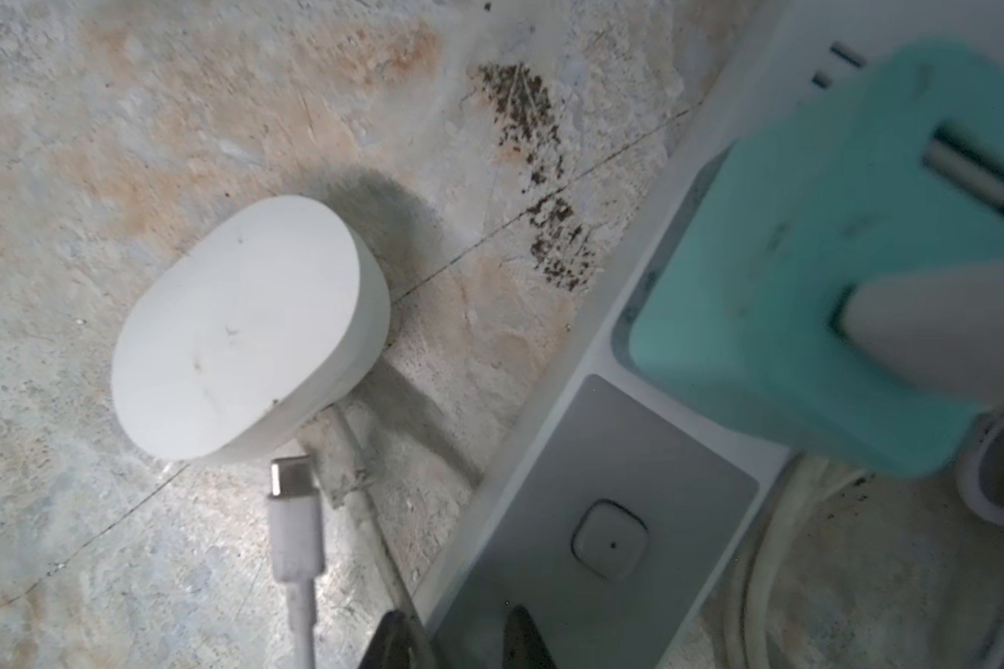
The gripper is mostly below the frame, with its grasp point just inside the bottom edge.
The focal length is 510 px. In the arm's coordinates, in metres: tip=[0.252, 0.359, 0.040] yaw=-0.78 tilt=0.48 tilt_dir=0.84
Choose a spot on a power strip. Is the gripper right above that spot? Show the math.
Power strip: at (593, 447)
Where the gripper would land: (447, 622)
Gap right in the picture: about 0.028 m
Gap up in the picture: about 0.032 m
Picture right, in the arm's axes = (cos(yaw), sin(yaw)) = (cos(-0.78), sin(-0.78)) = (0.711, -0.703)
Picture up, in the arm's axes = (-sin(yaw), cos(yaw)) = (0.703, 0.711)
Move = gap right * picture right + gap up * picture up = 0.028 * (0.711, -0.703) + 0.032 * (0.703, 0.711) = (0.042, 0.003) m
Target = tip + move = (0.252, 0.359) + (0.042, 0.003) = (0.294, 0.362) m
Length of the move = sqrt(0.042^2 + 0.003^2) = 0.042 m
Lined up (within 0.02 m)? 0.042 >= 0.02, so no
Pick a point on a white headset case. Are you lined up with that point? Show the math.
White headset case: at (247, 336)
Where the gripper would land: (447, 622)
Gap right in the picture: about -0.040 m
Gap up in the picture: about 0.052 m
Picture right, in the arm's axes = (cos(yaw), sin(yaw)) = (cos(-0.78), sin(-0.78)) = (0.711, -0.703)
Picture up, in the arm's axes = (-sin(yaw), cos(yaw)) = (0.703, 0.711)
Move = gap right * picture right + gap up * picture up = -0.040 * (0.711, -0.703) + 0.052 * (0.703, 0.711) = (0.008, 0.065) m
Target = tip + move = (0.252, 0.359) + (0.008, 0.065) = (0.260, 0.424) m
Length of the move = sqrt(0.008^2 + 0.065^2) = 0.065 m
Lined up (within 0.02 m)? 0.065 >= 0.02, so no
